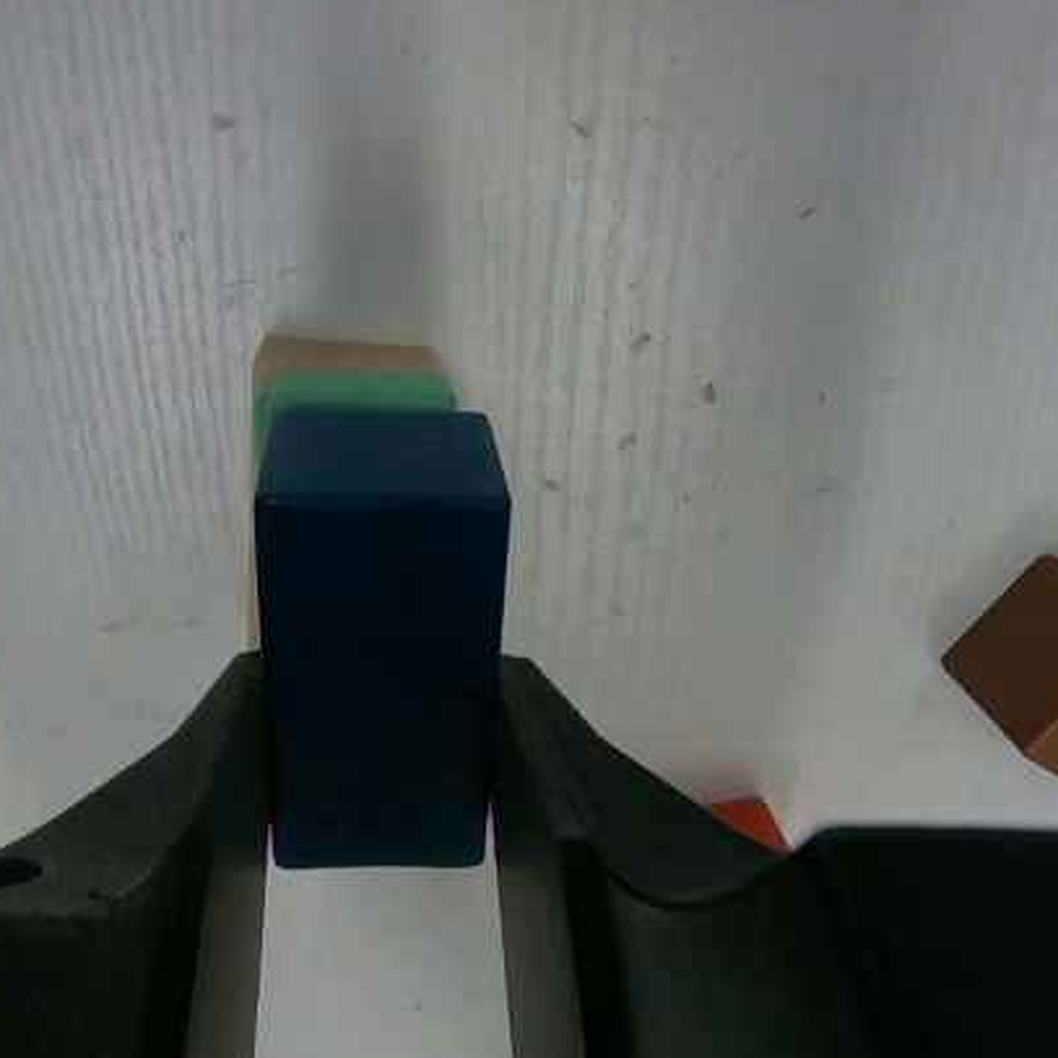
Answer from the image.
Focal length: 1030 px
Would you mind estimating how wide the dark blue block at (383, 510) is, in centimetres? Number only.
3

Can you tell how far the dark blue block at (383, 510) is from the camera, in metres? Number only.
0.12

